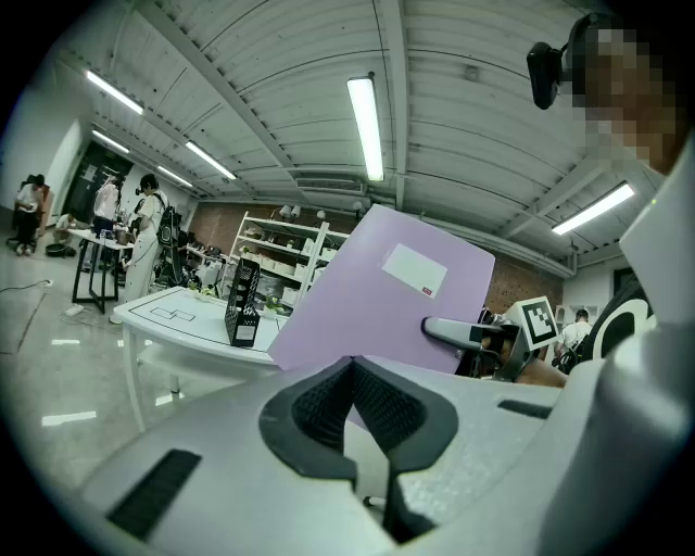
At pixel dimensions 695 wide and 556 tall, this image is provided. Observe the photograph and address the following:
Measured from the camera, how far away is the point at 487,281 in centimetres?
22.2

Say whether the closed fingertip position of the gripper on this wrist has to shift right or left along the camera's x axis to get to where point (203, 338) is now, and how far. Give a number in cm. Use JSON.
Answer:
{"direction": "left", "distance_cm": 53.4}

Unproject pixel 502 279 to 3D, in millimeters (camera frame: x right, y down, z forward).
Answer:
(2775, 75, 2335)

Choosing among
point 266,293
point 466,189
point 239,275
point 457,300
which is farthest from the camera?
point 266,293

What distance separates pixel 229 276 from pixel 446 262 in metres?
3.78

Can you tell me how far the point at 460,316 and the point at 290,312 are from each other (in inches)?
104.12

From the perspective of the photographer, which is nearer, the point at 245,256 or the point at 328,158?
the point at 328,158

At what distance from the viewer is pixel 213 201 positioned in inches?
182.42

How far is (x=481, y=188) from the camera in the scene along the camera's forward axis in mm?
1770

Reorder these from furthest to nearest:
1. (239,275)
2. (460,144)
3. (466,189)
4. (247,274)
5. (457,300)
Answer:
(466,189), (460,144), (247,274), (239,275), (457,300)

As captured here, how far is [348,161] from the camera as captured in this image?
226.6 centimetres

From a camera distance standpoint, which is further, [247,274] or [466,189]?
[466,189]

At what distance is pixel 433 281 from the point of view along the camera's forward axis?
235 millimetres

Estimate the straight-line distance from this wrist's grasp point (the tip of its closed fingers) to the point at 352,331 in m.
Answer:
0.12

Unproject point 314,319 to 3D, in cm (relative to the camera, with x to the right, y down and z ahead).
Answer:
(-5.4, 6.9, 24.5)

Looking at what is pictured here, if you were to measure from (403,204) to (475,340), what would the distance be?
327.3 cm

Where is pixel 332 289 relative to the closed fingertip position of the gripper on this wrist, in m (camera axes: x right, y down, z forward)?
(-0.034, -0.031, 0.148)

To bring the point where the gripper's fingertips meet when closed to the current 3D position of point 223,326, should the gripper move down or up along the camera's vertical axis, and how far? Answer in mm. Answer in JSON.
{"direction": "down", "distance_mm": 176}

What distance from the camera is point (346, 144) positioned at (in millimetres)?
1929

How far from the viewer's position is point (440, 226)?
2.44 m

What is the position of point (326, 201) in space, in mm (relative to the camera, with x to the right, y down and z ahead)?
(-458, -1496, 3122)

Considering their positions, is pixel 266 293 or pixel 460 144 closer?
pixel 460 144

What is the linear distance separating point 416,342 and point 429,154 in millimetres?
2334

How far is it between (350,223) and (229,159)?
10.339 ft

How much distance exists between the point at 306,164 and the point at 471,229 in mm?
3028

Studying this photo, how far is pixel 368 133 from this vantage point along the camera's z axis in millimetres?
1265

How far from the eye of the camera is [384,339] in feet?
0.72
